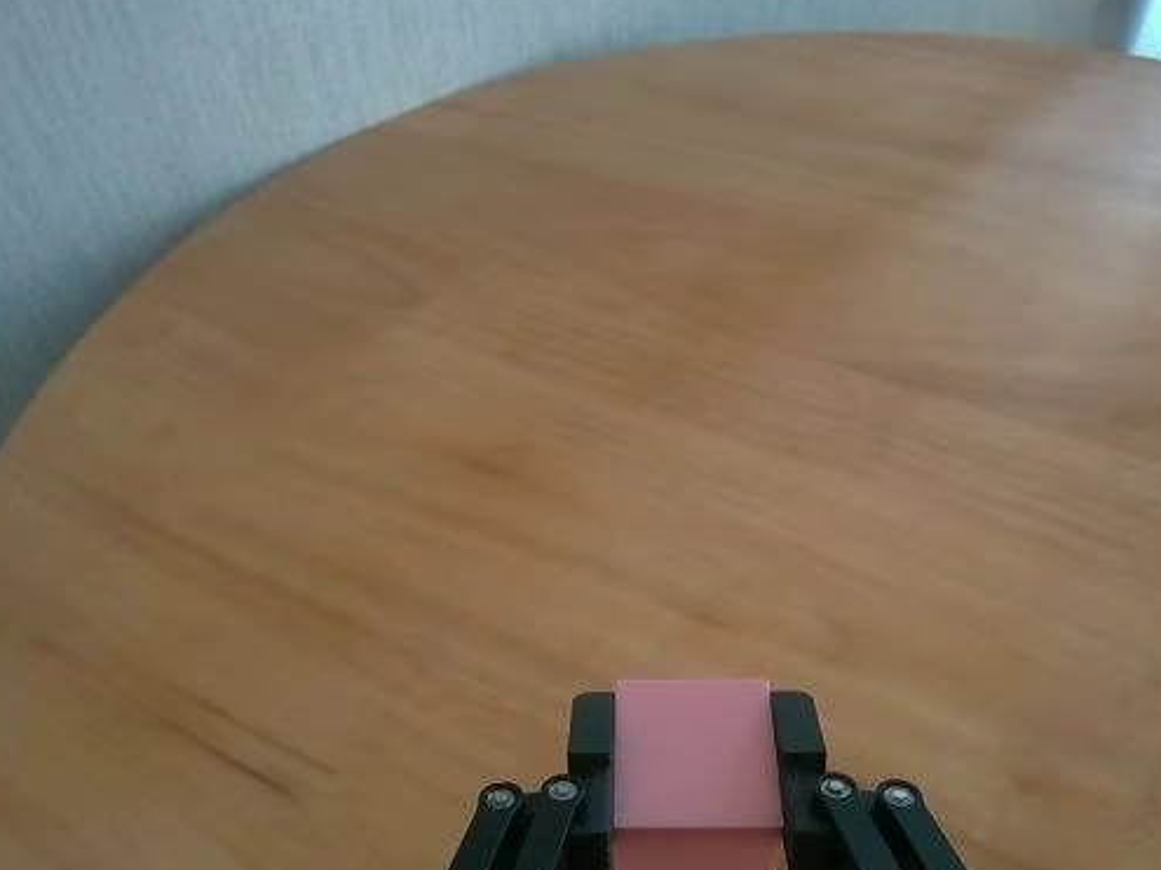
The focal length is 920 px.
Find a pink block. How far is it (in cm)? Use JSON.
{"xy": [697, 760], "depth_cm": 15.9}
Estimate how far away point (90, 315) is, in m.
0.37
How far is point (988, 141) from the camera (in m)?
0.40
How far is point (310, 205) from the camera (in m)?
0.37
